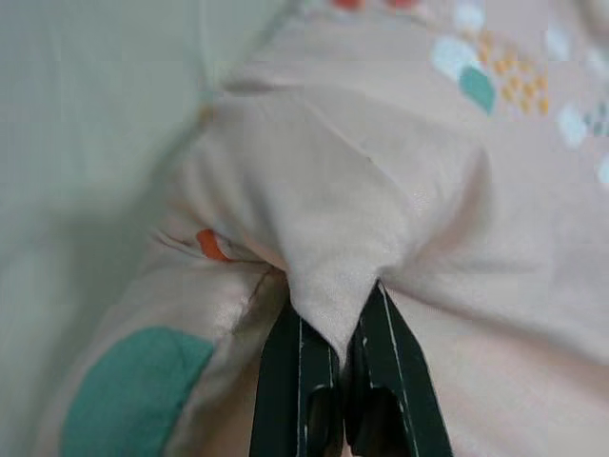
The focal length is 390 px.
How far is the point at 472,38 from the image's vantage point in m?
0.169

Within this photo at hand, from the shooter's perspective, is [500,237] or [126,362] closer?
[126,362]

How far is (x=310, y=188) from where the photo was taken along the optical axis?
0.100m

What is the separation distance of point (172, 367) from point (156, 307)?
0.080ft

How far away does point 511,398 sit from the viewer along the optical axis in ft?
0.365

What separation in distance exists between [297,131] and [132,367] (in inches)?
2.78

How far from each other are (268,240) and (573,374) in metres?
0.102

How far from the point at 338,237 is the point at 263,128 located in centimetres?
3.5

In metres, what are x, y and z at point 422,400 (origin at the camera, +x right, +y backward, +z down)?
(0.022, -0.073, 0.033)

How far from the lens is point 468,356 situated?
0.356 ft

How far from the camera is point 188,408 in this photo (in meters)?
0.084

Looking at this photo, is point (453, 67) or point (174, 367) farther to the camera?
point (453, 67)

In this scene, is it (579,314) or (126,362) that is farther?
(579,314)

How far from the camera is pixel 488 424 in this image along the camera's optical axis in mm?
110

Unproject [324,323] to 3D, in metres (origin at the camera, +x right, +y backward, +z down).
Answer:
(0.004, -0.085, 0.021)

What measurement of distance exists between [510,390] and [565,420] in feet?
0.067

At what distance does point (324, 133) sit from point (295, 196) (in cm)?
2.3

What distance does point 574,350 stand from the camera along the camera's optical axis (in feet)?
0.388

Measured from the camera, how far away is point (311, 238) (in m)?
0.093

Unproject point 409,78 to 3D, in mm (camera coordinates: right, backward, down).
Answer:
(34, -131, -50)

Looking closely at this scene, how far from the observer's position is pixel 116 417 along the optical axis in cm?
8.4
